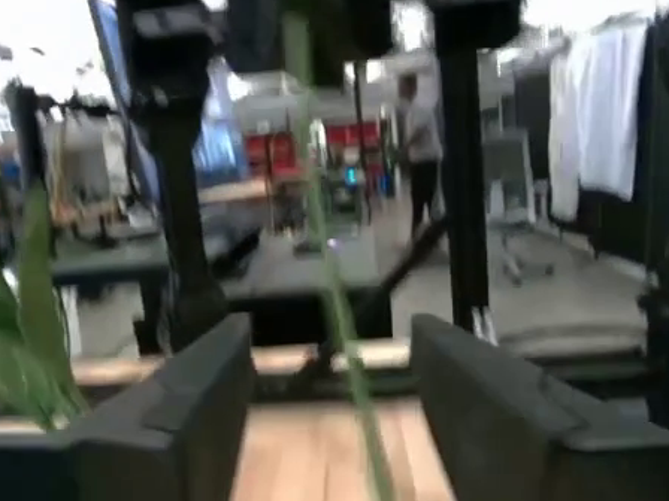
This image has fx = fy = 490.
Q1. how much deeper in the frame is the spot at pixel (592,12) than the spot at pixel (20,330)
[A] 0.72 meters
[B] 3.35 meters
[C] 1.55 meters
A1. [B]

Q2. From the camera, how far is the spot at pixel (548,285)?
[A] 3.50 meters
[B] 1.78 meters
A2. [A]

Q3. So how far away from us is the spot at pixel (648,181) in this picture?
[A] 3.32 meters
[B] 4.94 meters
[C] 2.23 meters
[D] 7.35 meters
A3. [A]

Q4. I want the one farther from the camera, the spot at pixel (214,315) or the spot at pixel (575,102).
[A] the spot at pixel (214,315)
[B] the spot at pixel (575,102)
A4. [B]

Q5. camera to the spot at pixel (598,206) distance pls
[A] 3.78 meters
[B] 6.07 meters
A5. [A]

